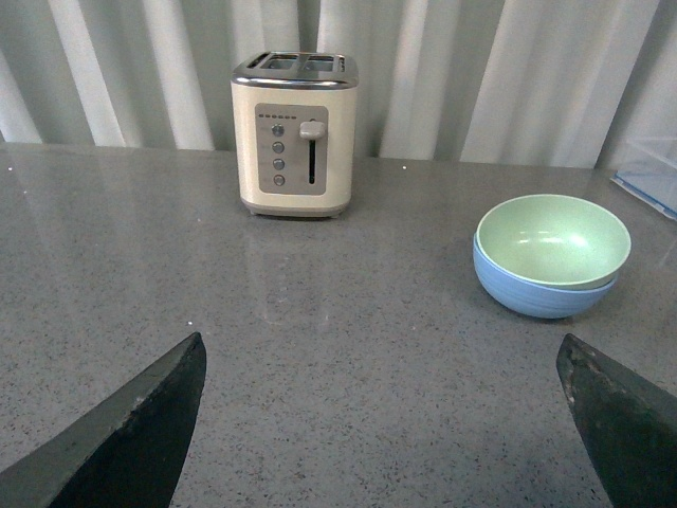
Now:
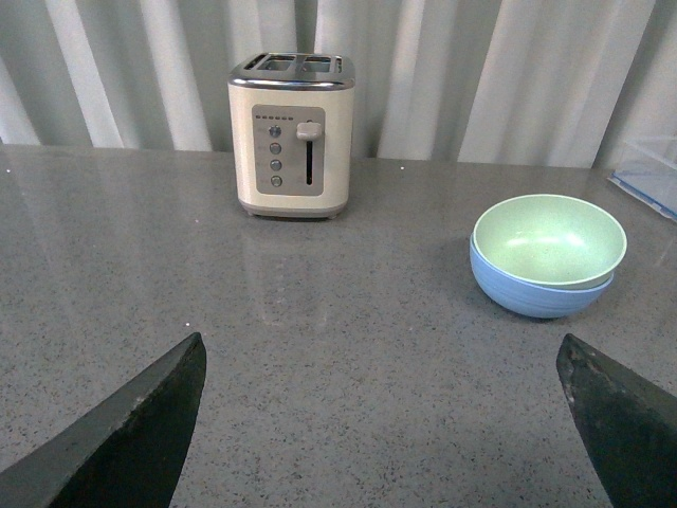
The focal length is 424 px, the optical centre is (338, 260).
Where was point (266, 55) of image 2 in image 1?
[268, 54]
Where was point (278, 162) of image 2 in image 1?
[281, 161]
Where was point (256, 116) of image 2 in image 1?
[259, 115]
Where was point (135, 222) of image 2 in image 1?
[138, 221]
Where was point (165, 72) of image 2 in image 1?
[167, 71]
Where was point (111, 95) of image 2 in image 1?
[113, 94]
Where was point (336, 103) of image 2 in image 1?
[340, 102]
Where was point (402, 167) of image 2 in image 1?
[404, 167]
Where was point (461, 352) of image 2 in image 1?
[465, 352]
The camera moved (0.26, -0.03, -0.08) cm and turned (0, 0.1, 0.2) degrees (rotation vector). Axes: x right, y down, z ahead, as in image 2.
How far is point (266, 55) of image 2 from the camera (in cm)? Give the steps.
In image 1: (268, 54)
Lens distortion: small
Without the rotation = (268, 54) rotated by (0, -0.1, -0.2) degrees = (267, 54)
Parallax in x = 267 - 266 = 1 px, too small to triangulate
Estimated depth ≈ 63.8 cm
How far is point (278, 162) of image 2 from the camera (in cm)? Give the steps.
In image 1: (281, 161)
Lens distortion: small
Without the rotation = (281, 161) rotated by (0, -0.1, -0.2) degrees = (280, 161)
Parallax in x = 280 - 278 = 2 px, too small to triangulate
Estimated depth ≈ 50.3 cm
